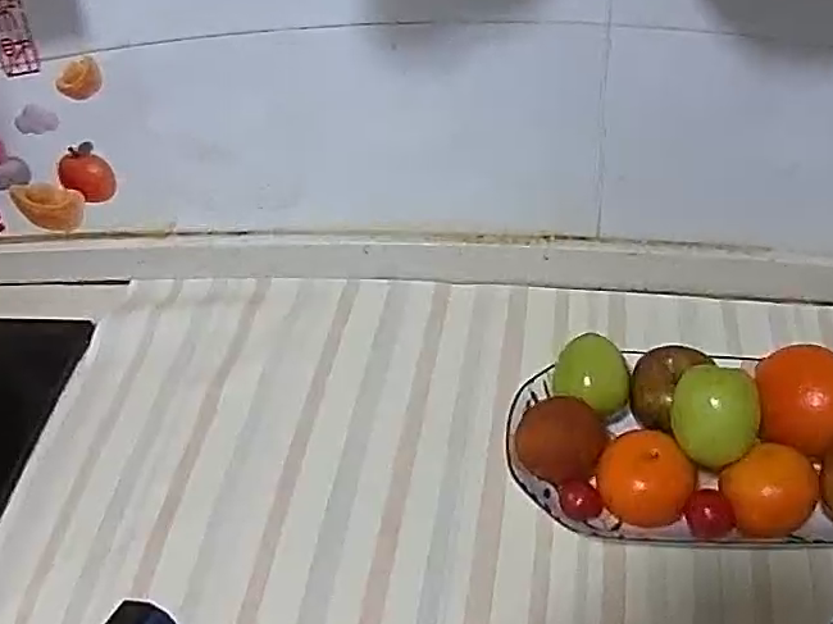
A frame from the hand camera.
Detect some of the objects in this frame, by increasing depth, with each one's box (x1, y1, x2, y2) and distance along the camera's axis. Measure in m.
1. orange fruit: [719, 442, 820, 538]; 0.442 m
2. green fruit: [670, 364, 760, 472]; 0.442 m
3. red cherry tomato: [683, 488, 736, 539]; 0.446 m
4. orange fruit: [595, 429, 697, 528]; 0.455 m
5. red cherry tomato: [557, 479, 604, 523]; 0.466 m
6. brown kiwi fruit: [513, 397, 609, 484]; 0.473 m
7. green fruit: [631, 345, 711, 431]; 0.498 m
8. green fruit: [551, 333, 631, 419]; 0.508 m

